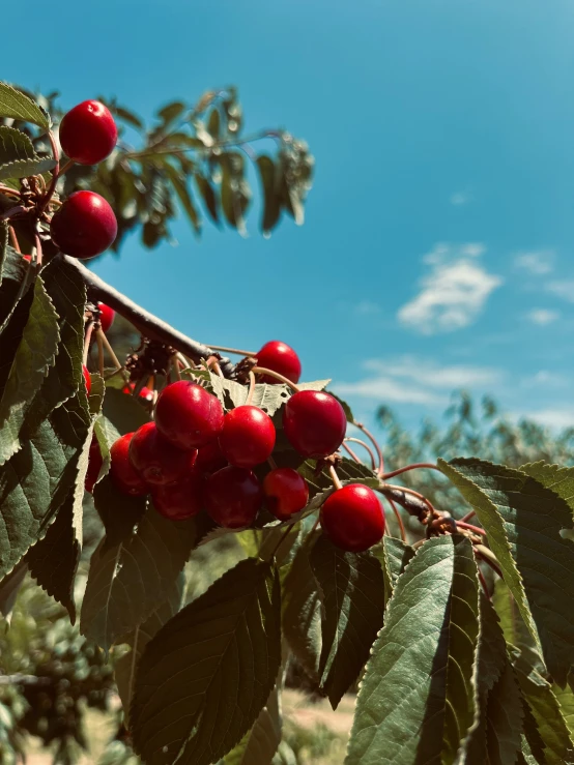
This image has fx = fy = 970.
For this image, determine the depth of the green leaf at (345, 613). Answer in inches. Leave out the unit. 12.3
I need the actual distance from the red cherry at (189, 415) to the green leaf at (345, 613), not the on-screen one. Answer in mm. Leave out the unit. 82
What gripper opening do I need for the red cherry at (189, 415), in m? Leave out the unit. 0.022
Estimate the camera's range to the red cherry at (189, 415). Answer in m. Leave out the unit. 0.299
